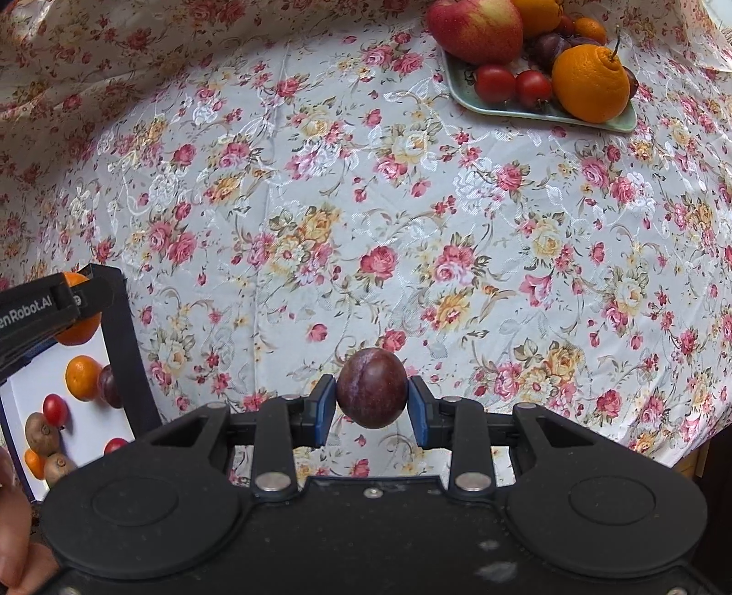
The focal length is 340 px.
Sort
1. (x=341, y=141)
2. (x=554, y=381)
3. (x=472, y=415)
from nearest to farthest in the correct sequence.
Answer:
(x=472, y=415), (x=554, y=381), (x=341, y=141)

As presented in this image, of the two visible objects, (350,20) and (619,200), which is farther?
(350,20)

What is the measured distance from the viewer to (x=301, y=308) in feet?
0.750

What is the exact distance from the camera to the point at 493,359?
8.55 inches

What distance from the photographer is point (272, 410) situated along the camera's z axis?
8.5 cm

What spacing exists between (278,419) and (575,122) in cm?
28.6

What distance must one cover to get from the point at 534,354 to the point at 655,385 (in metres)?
0.125

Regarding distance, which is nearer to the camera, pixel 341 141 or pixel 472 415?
pixel 472 415

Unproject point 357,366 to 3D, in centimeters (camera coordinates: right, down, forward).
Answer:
(-0.7, 2.5, 12.6)

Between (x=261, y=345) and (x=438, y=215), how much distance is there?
15.2 cm

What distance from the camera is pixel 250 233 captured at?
0.770ft

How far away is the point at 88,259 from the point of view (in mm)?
248

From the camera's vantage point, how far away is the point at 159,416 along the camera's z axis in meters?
0.231

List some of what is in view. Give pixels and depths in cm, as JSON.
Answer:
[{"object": "plum", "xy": [372, 387], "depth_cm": 12.1}, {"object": "floral cloth", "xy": [366, 206], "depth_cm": 23.0}]

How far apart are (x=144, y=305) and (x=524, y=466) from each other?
286mm

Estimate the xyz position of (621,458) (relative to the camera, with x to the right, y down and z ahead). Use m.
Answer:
(0.053, 0.034, 0.054)

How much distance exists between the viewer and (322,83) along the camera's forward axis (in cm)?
24.0

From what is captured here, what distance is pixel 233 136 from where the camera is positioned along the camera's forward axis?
24.2cm
